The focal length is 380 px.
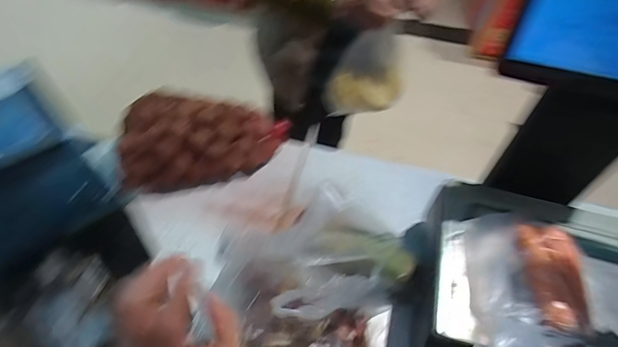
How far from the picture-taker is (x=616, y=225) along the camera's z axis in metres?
0.62

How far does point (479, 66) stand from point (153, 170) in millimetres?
2111

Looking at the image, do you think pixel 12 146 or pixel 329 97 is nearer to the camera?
pixel 12 146

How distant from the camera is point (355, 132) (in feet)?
6.88

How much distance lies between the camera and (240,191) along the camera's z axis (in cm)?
82.2

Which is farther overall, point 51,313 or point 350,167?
point 350,167

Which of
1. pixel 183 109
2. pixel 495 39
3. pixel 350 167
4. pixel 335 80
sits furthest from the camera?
pixel 495 39

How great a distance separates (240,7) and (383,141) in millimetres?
1490

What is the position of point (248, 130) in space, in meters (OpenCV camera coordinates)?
(-0.134, -0.096, 0.845)

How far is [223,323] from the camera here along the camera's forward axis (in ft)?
0.96

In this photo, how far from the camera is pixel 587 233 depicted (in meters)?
0.61

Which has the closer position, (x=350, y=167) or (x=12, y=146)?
(x=12, y=146)

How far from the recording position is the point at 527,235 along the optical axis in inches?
22.70

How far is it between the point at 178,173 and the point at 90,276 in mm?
447

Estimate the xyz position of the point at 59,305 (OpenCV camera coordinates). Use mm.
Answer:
(-219, 116, 336)

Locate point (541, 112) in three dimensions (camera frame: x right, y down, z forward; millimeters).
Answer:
(323, -85, 533)

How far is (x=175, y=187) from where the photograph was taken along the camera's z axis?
81.5 cm

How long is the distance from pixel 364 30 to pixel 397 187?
368 millimetres

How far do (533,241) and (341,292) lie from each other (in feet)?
0.97

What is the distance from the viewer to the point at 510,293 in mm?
533

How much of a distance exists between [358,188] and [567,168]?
39.3cm

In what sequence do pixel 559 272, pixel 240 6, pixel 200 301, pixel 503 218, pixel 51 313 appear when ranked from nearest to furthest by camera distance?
pixel 200 301, pixel 51 313, pixel 559 272, pixel 503 218, pixel 240 6

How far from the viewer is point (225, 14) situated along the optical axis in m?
2.69
